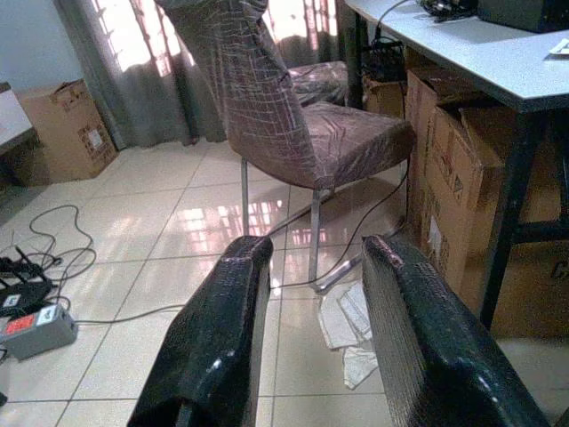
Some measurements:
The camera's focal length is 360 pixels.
Query: dist the chair at (x=293, y=124) to the spot at pixel (x=285, y=319)?
A: 2362 millimetres B: 1147 millimetres C: 4865 millimetres D: 557 millimetres
Result: D
Query: How far is the spot at pixel (x=24, y=352) from me, looking through this camera?
A: 1883 millimetres B: 1058 millimetres C: 334 millimetres D: 595 millimetres
Result: B
Query: Compared with the spot at pixel (x=285, y=319), is the chair at (x=293, y=124) farther from the camera?
A: Yes B: No
Result: B
